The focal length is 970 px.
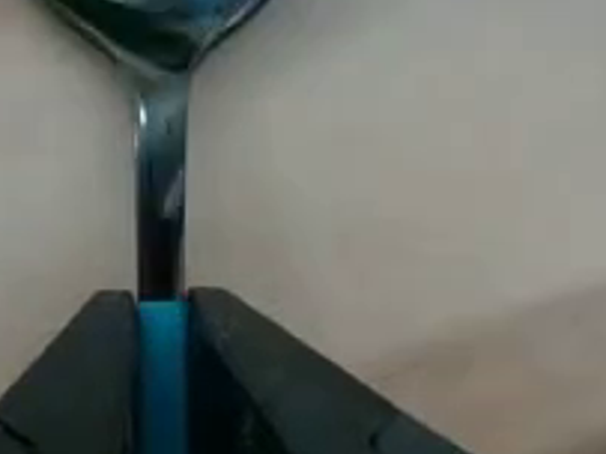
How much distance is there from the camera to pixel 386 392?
131 millimetres

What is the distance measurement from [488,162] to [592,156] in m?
0.014

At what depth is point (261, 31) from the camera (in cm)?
13.0

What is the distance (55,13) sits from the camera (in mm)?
114

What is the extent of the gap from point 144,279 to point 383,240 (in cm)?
3.4

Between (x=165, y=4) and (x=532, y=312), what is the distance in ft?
0.205

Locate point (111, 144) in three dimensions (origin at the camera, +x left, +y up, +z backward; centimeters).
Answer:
(2.5, 1.1, -12.5)

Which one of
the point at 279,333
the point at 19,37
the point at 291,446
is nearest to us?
the point at 291,446

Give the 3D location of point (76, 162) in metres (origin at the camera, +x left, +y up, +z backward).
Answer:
(0.029, 0.008, -0.124)

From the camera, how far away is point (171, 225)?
113 mm

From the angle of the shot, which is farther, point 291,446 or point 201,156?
point 201,156

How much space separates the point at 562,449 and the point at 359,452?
6.9 centimetres

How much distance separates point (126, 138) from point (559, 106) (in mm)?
57

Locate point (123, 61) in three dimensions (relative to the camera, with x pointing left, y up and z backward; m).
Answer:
(0.021, 0.019, -0.111)

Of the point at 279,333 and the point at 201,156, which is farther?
the point at 201,156

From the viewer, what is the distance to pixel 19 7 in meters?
0.124

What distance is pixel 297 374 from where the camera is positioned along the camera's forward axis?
8.7 cm

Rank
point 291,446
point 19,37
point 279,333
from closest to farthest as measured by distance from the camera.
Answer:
point 291,446, point 279,333, point 19,37

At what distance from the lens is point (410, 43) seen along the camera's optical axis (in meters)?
0.134

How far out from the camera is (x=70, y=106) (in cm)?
12.5

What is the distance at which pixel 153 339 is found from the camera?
0.105 meters

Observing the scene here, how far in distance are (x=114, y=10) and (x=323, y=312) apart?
47 millimetres

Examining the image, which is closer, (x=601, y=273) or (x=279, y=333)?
(x=279, y=333)
